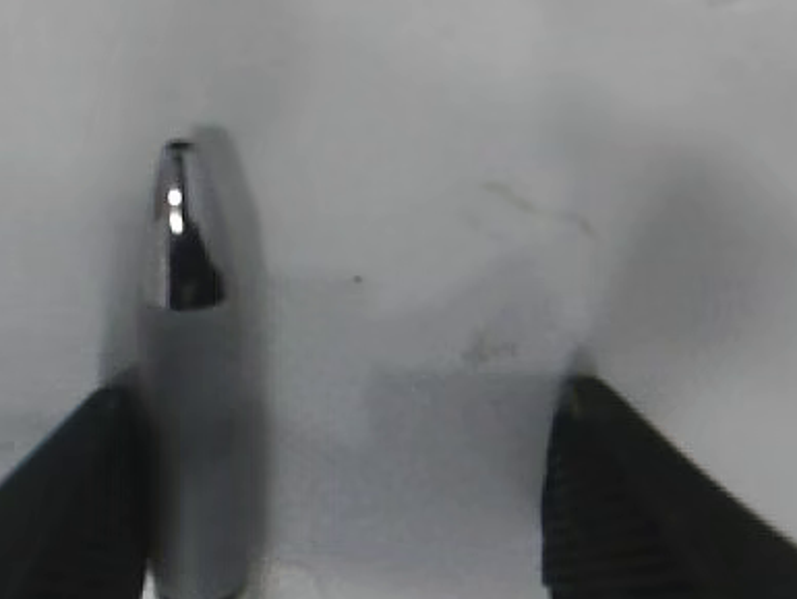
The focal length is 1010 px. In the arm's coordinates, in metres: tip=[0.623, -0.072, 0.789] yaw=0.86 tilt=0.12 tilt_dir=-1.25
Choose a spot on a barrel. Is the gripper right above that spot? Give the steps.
Barrel: at (195, 432)
Spot straight below the gripper: (340, 416)
Offset right in the image: about -0.016 m
Offset up in the image: about 0.005 m
Image right, in the arm's axes = (cos(yaw), sin(yaw)) = (cos(0.86), sin(0.86)) = (0.652, 0.758)
Image up, in the arm's axes = (-sin(yaw), cos(yaw)) = (-0.758, 0.652)
Move = offset right * image right + offset up * image up = -0.016 * (0.652, 0.758) + 0.005 * (-0.758, 0.652) = (-0.014, -0.009) m
New position = tip + move = (0.623, -0.072) + (-0.014, -0.009) = (0.609, -0.081) m
Length of the move = sqrt((-0.014)^2 + (-0.009)^2) = 0.017 m
Lined up (within 0.02 m)? 0.017 < 0.02, so yes
